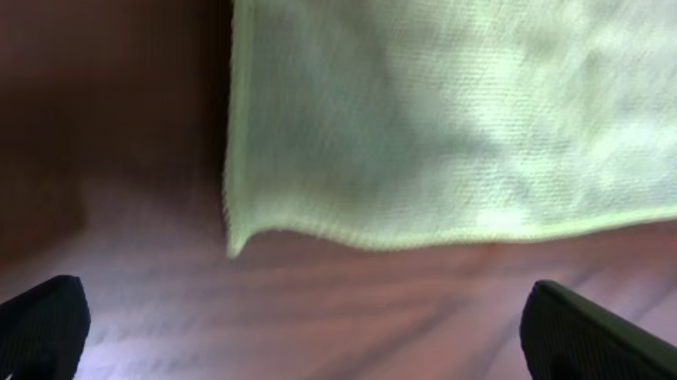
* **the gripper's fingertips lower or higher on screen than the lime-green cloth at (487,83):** Lower.
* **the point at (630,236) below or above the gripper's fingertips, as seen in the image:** Above.
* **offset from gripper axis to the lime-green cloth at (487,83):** Right 6.6 cm, up 2.0 cm.
